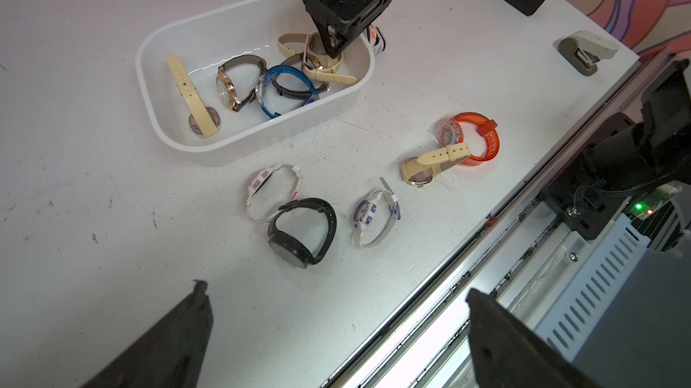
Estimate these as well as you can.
Lining my fingers up with the black watch at [302, 231] takes a sideways move of 35 mm to the left.
Relative to my fingers, the loose cream watch at [429, 164] is on my right.
In the photo, the storage box at [256, 140] is found to the left of the gripper.
To center on the pink-faced watch at [272, 190], the arm must translate left.
Measured along the approach axis, the fingertips are short of the pink-faced watch at [272, 190] by 195 mm.
